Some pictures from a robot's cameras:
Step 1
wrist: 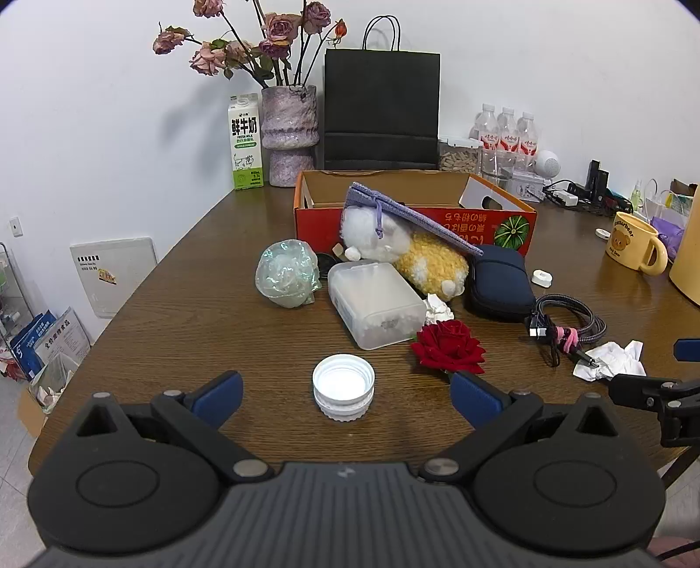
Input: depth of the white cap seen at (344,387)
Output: About 21.1 centimetres.
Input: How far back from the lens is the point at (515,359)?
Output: About 26.3 centimetres.
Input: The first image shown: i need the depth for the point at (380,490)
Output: About 5.3 centimetres.
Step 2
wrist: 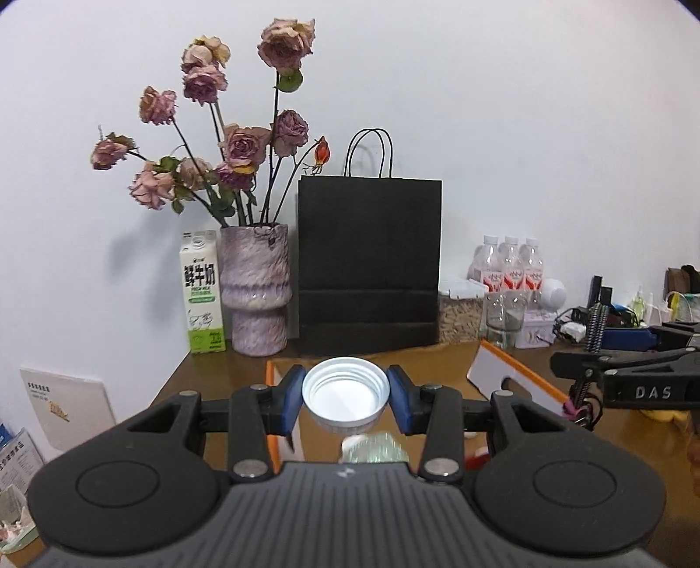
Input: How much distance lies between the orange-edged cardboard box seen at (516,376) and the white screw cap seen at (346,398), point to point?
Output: About 36.7 centimetres.
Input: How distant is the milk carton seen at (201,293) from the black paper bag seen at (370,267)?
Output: About 31.8 centimetres.
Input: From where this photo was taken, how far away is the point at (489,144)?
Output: About 64.6 centimetres.
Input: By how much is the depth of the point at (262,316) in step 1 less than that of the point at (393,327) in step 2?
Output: 28.6 centimetres.
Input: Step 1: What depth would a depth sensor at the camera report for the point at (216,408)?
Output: About 11.2 centimetres.
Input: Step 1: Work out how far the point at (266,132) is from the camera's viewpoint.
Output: About 66.6 centimetres.
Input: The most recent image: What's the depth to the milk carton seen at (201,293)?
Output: About 57.4 centimetres.
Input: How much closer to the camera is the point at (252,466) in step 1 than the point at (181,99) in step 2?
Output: 50.2 centimetres.
